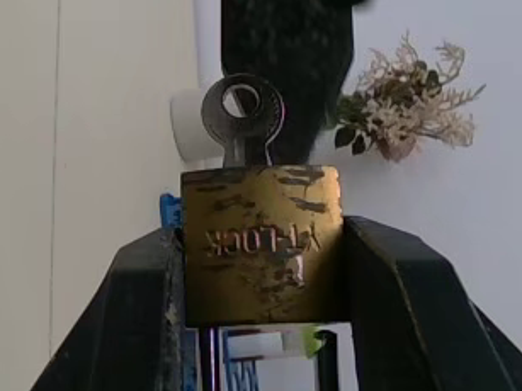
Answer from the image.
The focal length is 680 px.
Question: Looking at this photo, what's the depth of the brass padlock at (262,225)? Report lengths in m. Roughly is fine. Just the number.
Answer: 0.10

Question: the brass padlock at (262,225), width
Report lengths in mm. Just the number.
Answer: 22

